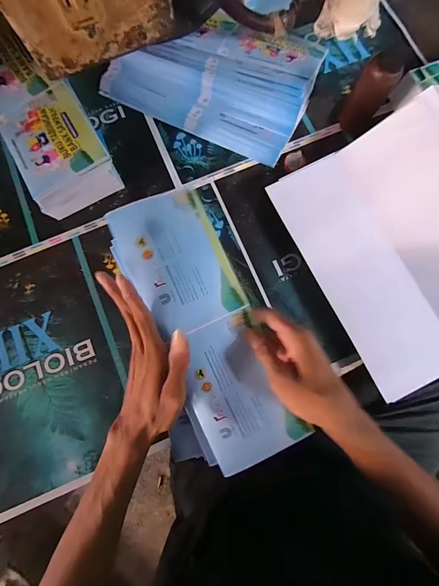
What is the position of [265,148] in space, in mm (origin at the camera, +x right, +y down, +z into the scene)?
(69, -217, 420)

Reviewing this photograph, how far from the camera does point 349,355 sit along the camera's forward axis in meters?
0.360

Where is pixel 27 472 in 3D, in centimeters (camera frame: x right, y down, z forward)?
(-23.9, 22.4, 34.9)

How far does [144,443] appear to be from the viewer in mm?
291

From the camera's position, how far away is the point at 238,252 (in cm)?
39.6

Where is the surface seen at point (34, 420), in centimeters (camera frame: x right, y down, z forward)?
(-24.0, 16.5, 36.4)

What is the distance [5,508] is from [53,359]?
180 mm

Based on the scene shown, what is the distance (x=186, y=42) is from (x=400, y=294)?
0.500 metres

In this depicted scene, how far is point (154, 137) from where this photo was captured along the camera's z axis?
0.438m

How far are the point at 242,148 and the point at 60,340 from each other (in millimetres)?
380

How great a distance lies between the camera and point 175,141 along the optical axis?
0.435 m

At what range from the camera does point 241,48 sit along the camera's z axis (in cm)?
44.4

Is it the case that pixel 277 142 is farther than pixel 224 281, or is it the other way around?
pixel 277 142

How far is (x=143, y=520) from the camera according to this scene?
3.432ft

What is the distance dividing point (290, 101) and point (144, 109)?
0.738 ft

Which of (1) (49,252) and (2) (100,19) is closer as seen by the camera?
(2) (100,19)

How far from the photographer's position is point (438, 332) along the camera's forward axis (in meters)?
0.334

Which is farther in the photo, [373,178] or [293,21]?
[293,21]

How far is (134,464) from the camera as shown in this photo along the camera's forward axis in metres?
0.292

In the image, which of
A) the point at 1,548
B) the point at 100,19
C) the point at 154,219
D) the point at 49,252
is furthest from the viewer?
the point at 1,548

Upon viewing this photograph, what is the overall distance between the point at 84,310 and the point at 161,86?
14.20 inches

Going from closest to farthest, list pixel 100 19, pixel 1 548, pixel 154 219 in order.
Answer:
pixel 100 19 → pixel 154 219 → pixel 1 548

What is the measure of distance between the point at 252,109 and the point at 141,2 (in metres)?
0.234
